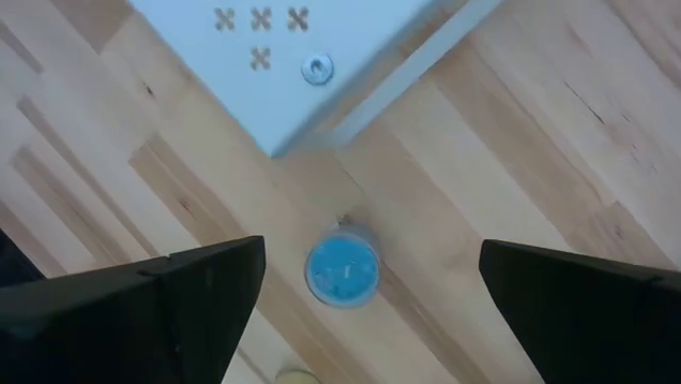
Tell me which of the point at (34,60) and the point at (406,24) sits nearer to the lens.
a. the point at (34,60) b. the point at (406,24)
b. the point at (406,24)
what depth is the point at (139,158) at
a. 28.8 centimeters b. 44.8 centimeters
a. 28.8 centimeters
Tell me the distance between the point at (139,158) and the point at (34,60).
a. 6.0 centimeters b. 12.1 centimeters c. 24.2 centimeters d. 48.7 centimeters
b. 12.1 centimeters
Straight-line distance, the point at (87,201) to the point at (202,291)?
a. 16.4 centimeters b. 29.6 centimeters
b. 29.6 centimeters
Is the point at (87,201) or is the point at (202,291) the farther one from the camera?
a. the point at (202,291) b. the point at (87,201)
b. the point at (87,201)
For this image, determine the depth of the point at (439,320).
a. 27.1 centimeters b. 52.0 centimeters c. 99.9 centimeters
a. 27.1 centimeters
How far is the point at (299,138) from where the picture was taken?
a. 11.3 centimeters b. 16.2 centimeters
a. 11.3 centimeters
